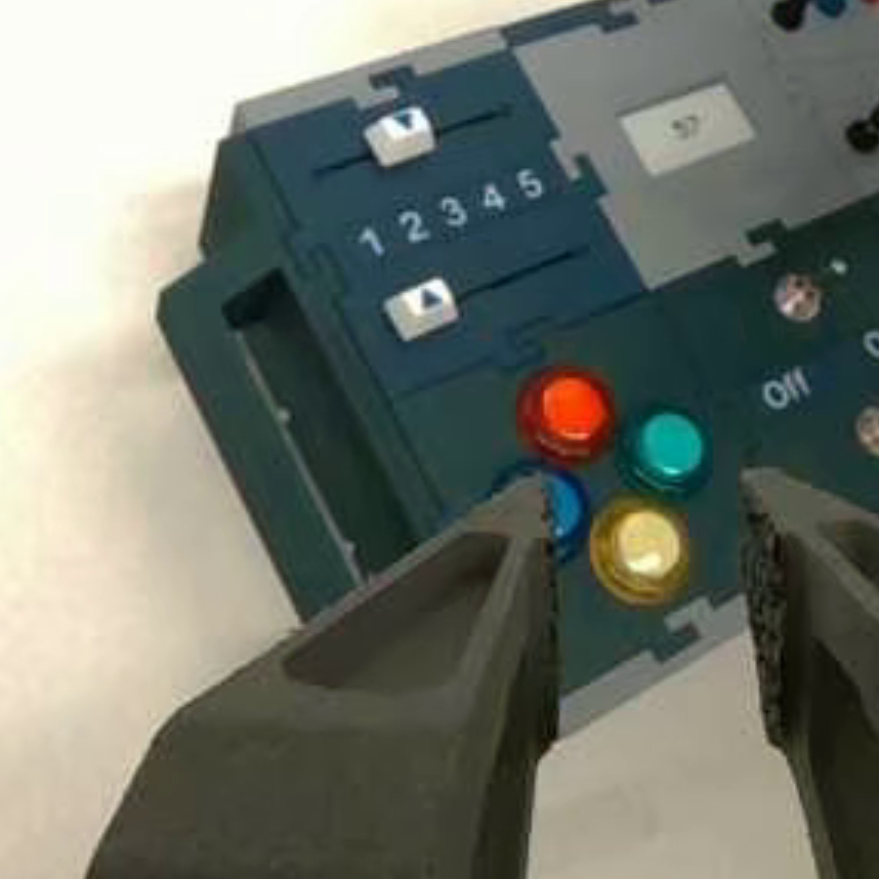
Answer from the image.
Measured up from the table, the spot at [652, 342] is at 8cm.
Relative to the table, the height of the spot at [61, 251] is 0cm.
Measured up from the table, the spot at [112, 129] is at 0cm.
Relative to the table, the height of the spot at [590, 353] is 8cm.
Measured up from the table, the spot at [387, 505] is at 7cm.
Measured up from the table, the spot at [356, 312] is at 8cm.
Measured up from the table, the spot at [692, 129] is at 8cm.
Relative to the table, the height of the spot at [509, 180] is 8cm.
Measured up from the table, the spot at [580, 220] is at 8cm.
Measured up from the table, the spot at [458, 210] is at 8cm.
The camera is 46cm above the table.
